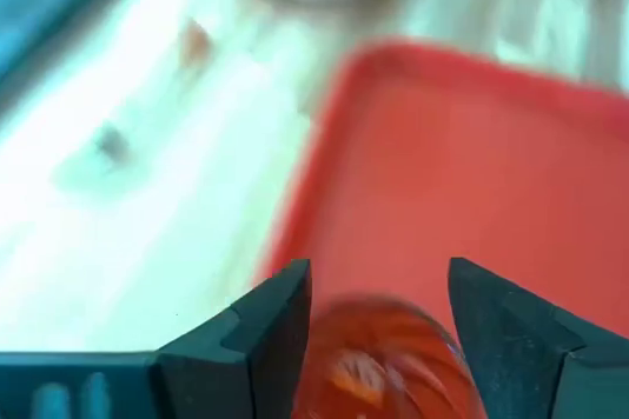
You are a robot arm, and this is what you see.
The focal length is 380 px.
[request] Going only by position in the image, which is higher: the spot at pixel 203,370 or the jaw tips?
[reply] the jaw tips
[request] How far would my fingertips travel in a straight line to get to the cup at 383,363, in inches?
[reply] roughly 7.1 inches
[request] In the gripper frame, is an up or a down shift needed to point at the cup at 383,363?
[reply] down
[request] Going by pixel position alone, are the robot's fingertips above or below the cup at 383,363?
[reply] above
